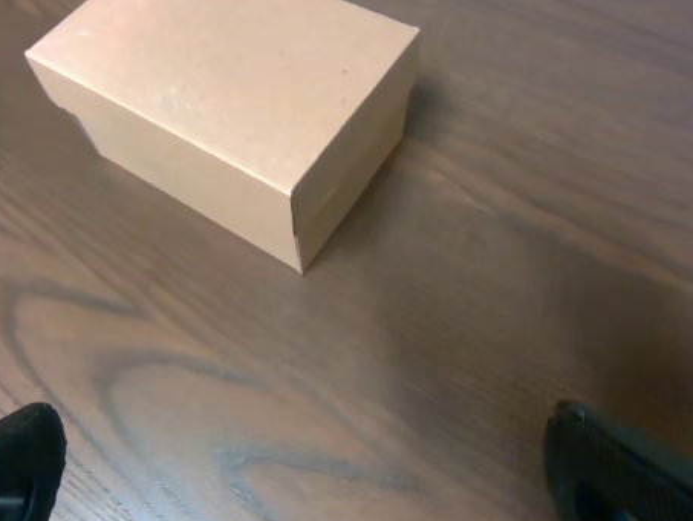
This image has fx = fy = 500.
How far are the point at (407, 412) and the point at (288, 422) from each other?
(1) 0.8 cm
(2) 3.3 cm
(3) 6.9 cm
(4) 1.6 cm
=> 3
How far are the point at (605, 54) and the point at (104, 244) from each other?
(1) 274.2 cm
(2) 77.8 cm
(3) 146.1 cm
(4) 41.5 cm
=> 4
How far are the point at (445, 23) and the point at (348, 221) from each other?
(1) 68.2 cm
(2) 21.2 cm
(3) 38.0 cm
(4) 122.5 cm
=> 2
